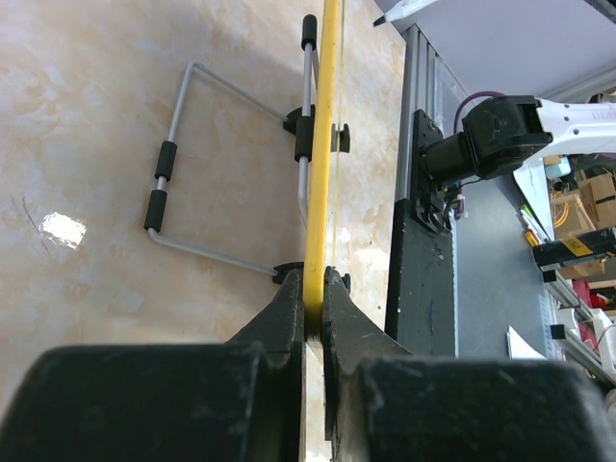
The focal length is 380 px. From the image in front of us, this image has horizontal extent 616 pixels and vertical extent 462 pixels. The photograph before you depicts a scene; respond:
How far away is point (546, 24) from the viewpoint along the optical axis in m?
0.650

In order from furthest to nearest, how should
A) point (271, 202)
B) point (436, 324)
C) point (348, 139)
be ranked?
point (436, 324) → point (348, 139) → point (271, 202)

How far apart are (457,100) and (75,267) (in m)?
0.710

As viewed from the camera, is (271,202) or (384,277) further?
(384,277)

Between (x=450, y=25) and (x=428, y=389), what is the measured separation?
2.580ft

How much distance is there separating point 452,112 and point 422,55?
0.378 feet

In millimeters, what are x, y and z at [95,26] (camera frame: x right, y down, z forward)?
(-145, -137, 248)

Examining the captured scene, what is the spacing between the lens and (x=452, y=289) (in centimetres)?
50.1

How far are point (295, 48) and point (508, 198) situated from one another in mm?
586

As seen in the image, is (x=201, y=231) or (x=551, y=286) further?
(x=551, y=286)

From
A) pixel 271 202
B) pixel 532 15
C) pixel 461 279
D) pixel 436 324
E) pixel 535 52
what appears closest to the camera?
pixel 271 202

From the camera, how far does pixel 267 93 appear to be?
0.351 meters

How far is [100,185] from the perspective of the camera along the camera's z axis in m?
0.225

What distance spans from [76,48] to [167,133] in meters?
0.072

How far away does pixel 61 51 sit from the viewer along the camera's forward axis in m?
0.228

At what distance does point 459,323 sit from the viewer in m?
0.492

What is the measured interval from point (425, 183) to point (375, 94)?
0.137 metres

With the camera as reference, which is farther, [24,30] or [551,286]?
[551,286]

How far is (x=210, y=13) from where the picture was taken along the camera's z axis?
1.067 feet

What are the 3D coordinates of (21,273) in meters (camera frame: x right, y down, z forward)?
(-0.147, 0.021, 0.187)

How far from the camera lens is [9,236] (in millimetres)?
187

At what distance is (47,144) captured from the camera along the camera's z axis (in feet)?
0.689

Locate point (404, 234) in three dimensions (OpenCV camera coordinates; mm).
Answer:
(111, 3, 455)
